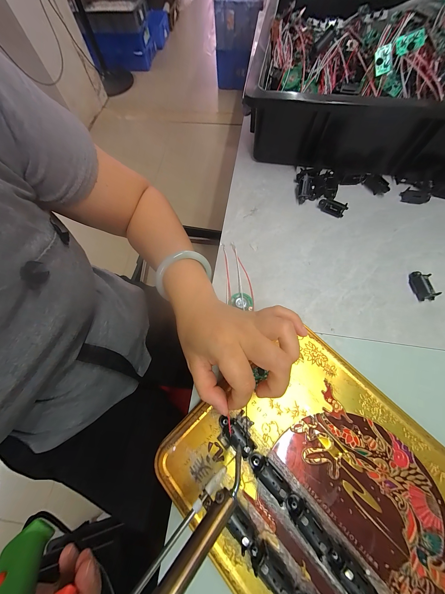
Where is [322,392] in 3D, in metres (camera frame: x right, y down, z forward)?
(0.093, 0.089, 0.196)

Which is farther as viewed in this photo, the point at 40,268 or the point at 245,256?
the point at 245,256

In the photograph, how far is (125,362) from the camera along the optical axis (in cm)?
32.1

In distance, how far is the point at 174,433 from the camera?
0.620ft

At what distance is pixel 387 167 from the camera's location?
11.99 inches

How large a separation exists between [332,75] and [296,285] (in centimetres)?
30.0

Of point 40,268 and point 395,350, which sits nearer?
point 40,268

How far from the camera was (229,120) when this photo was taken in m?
1.674

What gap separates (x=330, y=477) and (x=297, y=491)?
0.030 metres

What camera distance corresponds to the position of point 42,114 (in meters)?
0.158

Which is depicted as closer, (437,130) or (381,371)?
(381,371)

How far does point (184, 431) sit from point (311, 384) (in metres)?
0.126

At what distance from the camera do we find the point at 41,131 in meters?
0.156

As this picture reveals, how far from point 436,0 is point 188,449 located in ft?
2.238

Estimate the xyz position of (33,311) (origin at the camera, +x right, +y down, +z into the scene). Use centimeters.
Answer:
(-17.0, 1.3, 18.9)

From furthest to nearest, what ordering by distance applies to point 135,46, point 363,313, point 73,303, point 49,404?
point 135,46, point 49,404, point 363,313, point 73,303

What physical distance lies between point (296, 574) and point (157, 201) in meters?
0.381

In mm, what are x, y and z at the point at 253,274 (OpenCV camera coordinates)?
(39, -28, 260)

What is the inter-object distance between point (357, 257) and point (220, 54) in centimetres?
240.9

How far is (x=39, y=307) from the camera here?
0.191 meters

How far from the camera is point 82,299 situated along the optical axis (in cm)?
22.5

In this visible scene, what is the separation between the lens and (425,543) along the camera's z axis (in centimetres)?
15.5

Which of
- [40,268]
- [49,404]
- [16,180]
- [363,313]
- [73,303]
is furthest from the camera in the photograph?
[49,404]
